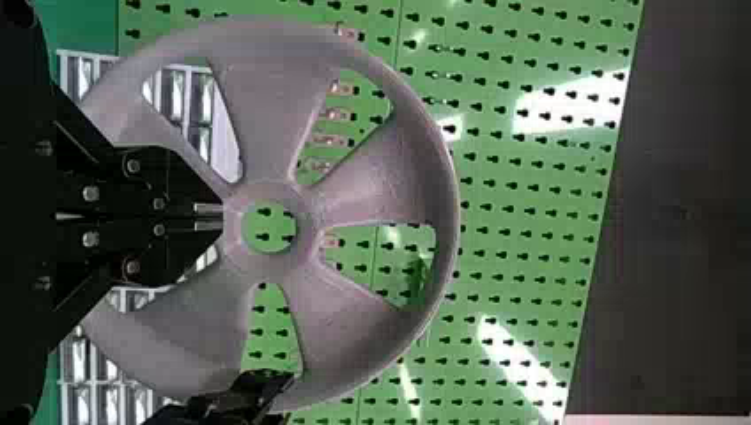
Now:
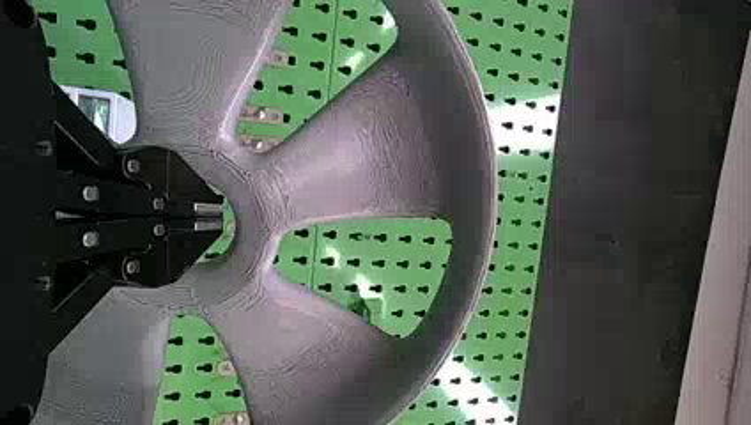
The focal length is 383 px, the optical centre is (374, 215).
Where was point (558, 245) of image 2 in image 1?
[622, 216]
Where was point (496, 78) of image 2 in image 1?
[561, 47]
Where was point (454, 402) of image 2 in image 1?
[504, 363]
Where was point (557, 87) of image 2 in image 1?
[627, 53]
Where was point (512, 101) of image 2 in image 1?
[577, 70]
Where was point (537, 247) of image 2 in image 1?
[598, 217]
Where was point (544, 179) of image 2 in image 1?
[608, 149]
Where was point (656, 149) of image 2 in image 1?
[746, 117]
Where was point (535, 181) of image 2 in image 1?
[598, 151]
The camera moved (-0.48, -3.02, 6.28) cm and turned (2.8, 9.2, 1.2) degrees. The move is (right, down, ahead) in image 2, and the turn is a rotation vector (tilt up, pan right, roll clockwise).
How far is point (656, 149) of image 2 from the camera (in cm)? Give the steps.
Match in image 1: (746, 117)
Lens distortion: small
Without the rotation = (746, 117) rotated by (-2.8, -9.2, -1.2) degrees = (637, 141)
Parallax in x = 637 - 656 = -19 px
Pixels from centre = 637 - 374 = 263 px
Depth = (focal length × move right - pixels from centre × move ahead) / parallax = (383 × (-0.48) - 263 × 6.28) / (-19) = (-183.84 - 1651.64) / (-19) = -1835.48 / (-19) = 96.6 cm
